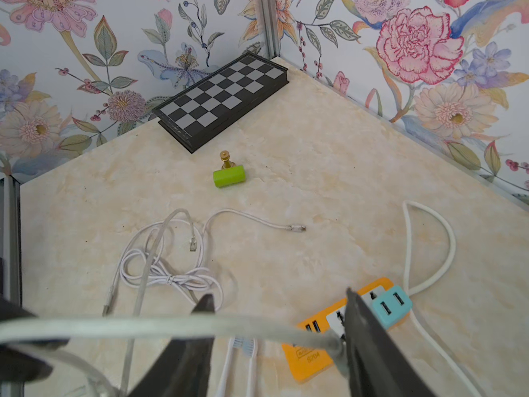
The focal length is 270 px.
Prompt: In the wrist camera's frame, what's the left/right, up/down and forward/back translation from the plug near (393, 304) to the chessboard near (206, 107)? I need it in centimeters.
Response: Left 29.5 centimeters, up 26.0 centimeters and forward 33.7 centimeters.

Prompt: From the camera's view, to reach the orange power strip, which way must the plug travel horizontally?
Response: Left.

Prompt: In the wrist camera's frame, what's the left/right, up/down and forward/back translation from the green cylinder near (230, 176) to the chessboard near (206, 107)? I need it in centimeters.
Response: Left 7.9 centimeters, up 14.2 centimeters and forward 12.5 centimeters.

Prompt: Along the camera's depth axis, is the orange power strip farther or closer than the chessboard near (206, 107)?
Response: Closer.

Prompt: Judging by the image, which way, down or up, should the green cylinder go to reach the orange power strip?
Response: Down.

